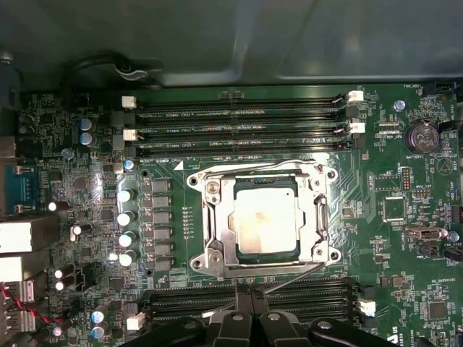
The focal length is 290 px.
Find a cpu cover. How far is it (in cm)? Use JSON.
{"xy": [215, 217], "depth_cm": 18.8}
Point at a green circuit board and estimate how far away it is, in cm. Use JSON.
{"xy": [376, 239], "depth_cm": 19.9}
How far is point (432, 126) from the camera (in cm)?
19.6
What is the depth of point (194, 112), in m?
0.191
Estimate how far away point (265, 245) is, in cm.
18.8
